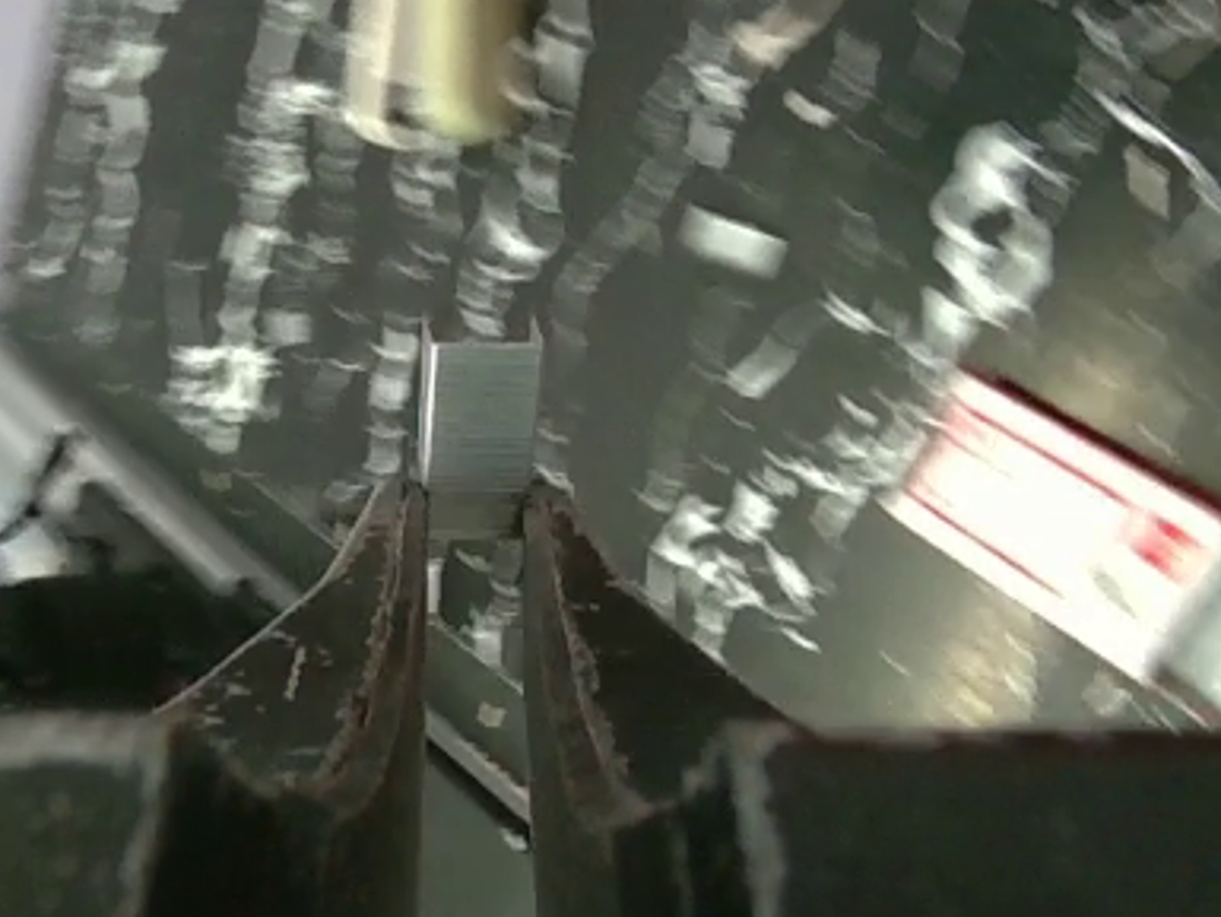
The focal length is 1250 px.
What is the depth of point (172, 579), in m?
0.535
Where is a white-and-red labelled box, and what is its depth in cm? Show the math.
Location: (1032, 506)
Endpoints: (928, 446), (1192, 604)
Apparent span = sqrt((1192 - 928)^2 + (604 - 446)^2) = 308 px
True span: about 6.5 cm
Distance = focal length * true span / apparent span = 1250 * 6.5 / 308 = 26.4 cm
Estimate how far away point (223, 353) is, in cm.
53.4
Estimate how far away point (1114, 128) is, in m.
0.283
